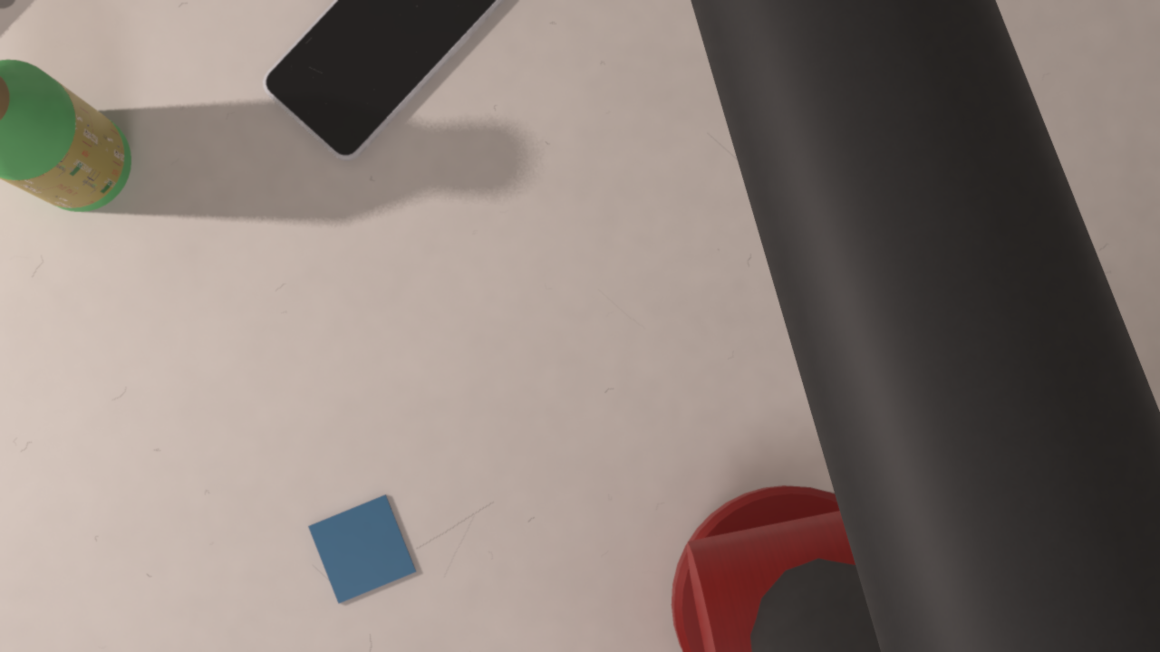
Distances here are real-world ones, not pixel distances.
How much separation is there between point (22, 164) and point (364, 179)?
196 millimetres

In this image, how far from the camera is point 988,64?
38.8 centimetres

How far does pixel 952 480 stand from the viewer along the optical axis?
342 mm

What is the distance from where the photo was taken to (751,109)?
404 mm

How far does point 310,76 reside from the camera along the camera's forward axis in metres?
0.924

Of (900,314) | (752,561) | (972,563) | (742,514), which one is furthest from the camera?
(742,514)

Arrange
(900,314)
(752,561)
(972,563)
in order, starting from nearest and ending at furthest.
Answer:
(972,563) < (900,314) < (752,561)

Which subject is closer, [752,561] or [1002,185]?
[1002,185]

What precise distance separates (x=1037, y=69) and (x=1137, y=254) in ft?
0.388

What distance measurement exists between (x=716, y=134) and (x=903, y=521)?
60.0 centimetres

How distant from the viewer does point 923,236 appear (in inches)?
14.27

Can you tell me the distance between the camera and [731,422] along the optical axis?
91.5 cm

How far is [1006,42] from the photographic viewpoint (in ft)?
1.323

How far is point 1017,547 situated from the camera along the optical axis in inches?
13.01

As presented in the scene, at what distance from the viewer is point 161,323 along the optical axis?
92.0 cm

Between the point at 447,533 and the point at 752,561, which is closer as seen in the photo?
the point at 752,561

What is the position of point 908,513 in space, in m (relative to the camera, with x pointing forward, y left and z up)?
(0.347, -0.069, -0.040)

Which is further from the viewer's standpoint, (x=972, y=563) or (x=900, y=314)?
(x=900, y=314)

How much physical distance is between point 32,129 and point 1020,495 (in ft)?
1.940

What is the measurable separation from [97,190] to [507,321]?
9.22 inches

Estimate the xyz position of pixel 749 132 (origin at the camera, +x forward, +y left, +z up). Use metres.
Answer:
(0.407, -0.042, 0.048)

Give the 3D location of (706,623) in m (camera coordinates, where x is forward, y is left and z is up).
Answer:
(0.784, -0.060, -0.142)

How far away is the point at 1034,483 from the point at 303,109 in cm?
65.5
